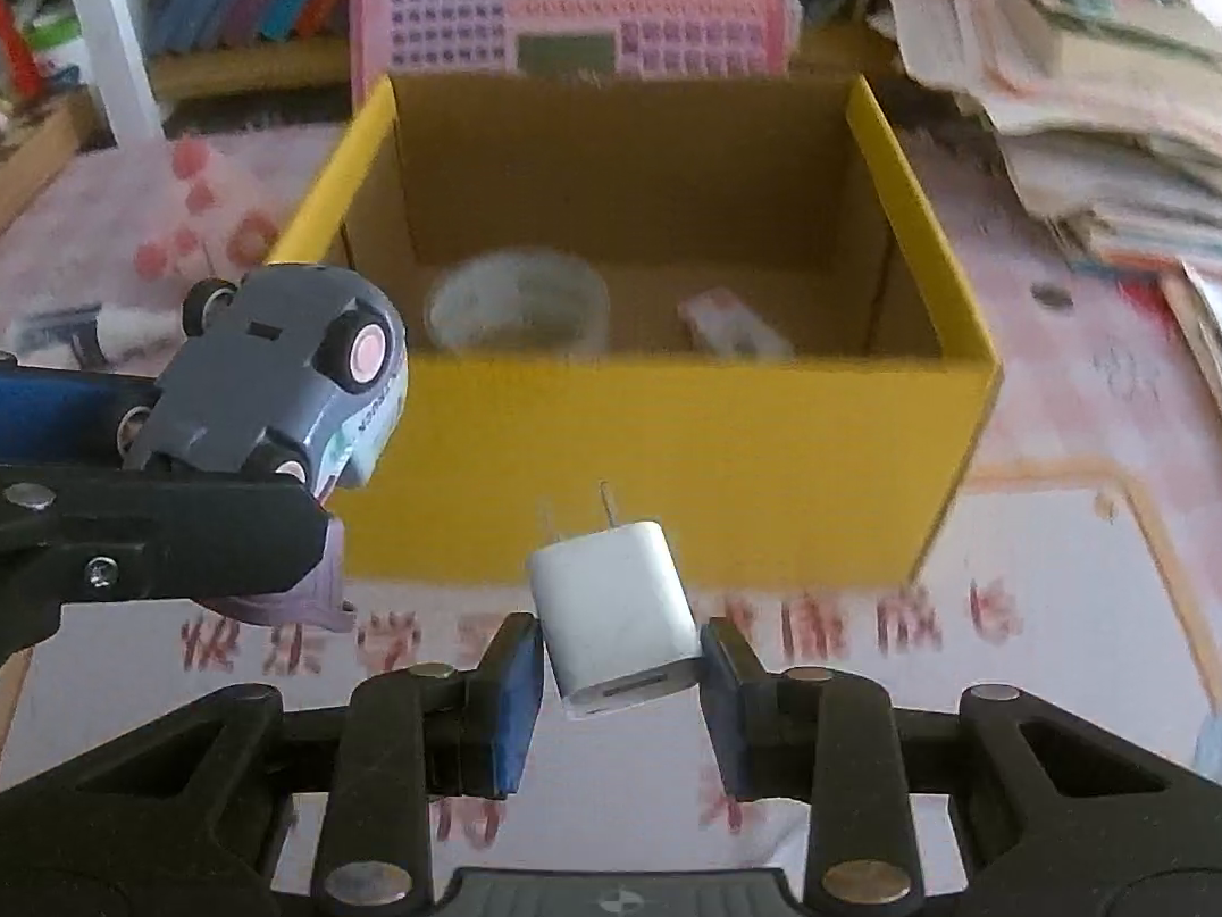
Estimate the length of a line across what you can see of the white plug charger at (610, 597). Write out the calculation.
True size ~ 3.1 cm
Edge pixels: (593, 532), (640, 704)
Size in the image = sqrt((640 - 593)**2 + (704 - 532)**2) = 178 px
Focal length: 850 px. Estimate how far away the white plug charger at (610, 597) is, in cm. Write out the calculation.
Distance from the camera = focal length * true size / size in the image = 850 * 3.1 / 178 = 14.8 cm
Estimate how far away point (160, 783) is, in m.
0.07
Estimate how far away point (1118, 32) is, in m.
0.44
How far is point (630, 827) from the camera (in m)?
0.26
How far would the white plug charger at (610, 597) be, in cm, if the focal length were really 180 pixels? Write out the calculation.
Distance from the camera = focal length * true size / size in the image = 180 * 3.1 / 178 = 3.1 cm
